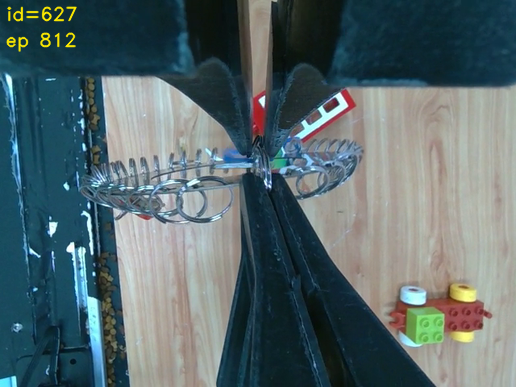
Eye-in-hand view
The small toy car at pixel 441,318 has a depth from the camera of 36.9 centimeters.
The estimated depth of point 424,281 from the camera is 41.4 centimeters.
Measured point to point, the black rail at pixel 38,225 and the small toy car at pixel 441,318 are 42.6 centimeters apart.
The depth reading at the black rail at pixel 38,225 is 34.4 centimeters.
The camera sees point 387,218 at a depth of 40.0 centimeters.
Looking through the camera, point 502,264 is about 42.8 centimeters away.
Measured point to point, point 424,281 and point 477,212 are 10.5 centimeters apart.
